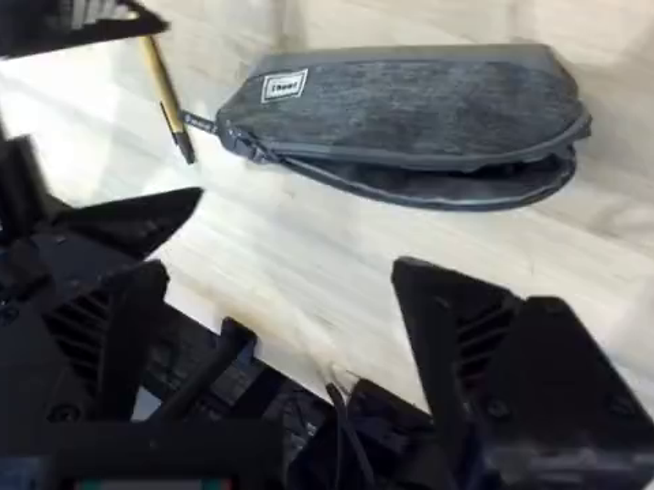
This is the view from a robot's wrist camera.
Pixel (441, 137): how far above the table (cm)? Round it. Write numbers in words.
eight centimetres

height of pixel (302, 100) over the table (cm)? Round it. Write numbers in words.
six centimetres

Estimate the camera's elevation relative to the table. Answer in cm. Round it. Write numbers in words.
thirty-four centimetres

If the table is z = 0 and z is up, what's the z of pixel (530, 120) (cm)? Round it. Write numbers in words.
six centimetres

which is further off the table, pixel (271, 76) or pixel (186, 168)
pixel (271, 76)

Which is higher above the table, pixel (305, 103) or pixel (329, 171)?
pixel (329, 171)

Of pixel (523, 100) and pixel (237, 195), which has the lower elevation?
pixel (237, 195)

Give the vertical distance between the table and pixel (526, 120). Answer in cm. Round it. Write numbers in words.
six centimetres

